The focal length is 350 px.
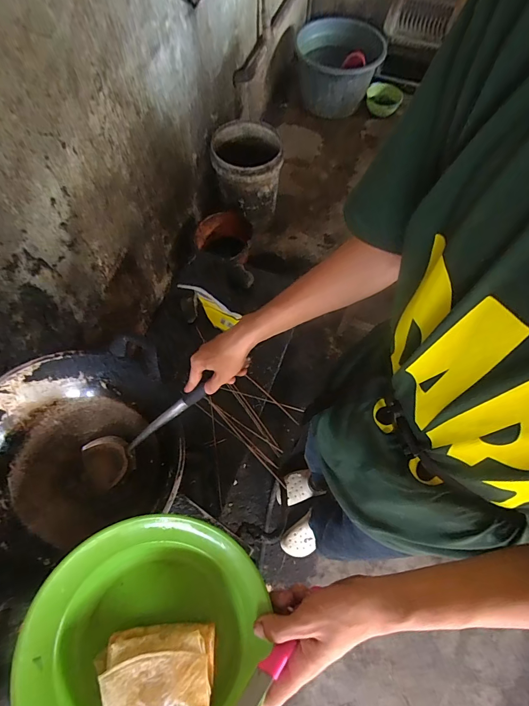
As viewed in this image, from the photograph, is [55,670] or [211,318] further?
[211,318]

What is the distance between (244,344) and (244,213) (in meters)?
1.724

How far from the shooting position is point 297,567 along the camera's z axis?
1.250 meters

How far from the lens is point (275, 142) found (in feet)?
6.648

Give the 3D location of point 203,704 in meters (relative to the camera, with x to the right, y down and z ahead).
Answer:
(-0.053, 0.302, 0.260)

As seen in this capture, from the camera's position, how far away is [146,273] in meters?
1.680

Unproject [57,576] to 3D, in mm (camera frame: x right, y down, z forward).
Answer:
(-188, 206, 292)

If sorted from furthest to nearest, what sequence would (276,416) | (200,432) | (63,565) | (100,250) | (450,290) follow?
(276,416) > (100,250) > (200,432) > (63,565) > (450,290)

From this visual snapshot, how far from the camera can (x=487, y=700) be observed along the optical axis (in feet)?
3.576

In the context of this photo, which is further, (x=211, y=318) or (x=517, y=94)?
(x=211, y=318)

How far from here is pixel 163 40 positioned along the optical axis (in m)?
1.430

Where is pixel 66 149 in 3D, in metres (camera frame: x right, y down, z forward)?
(-0.559, -0.558, 1.051)

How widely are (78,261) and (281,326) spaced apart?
3.158ft

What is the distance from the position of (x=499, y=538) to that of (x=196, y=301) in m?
0.946

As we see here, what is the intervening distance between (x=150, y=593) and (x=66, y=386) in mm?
565

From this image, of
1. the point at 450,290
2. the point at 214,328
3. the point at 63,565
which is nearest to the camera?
the point at 450,290

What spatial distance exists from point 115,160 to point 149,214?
0.992 feet

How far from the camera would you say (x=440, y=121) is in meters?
0.265

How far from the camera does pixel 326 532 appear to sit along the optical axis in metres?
0.732

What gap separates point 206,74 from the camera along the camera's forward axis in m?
1.835

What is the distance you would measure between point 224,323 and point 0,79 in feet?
2.365

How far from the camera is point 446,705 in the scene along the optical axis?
1087 millimetres

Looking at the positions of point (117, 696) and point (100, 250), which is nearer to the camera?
point (117, 696)
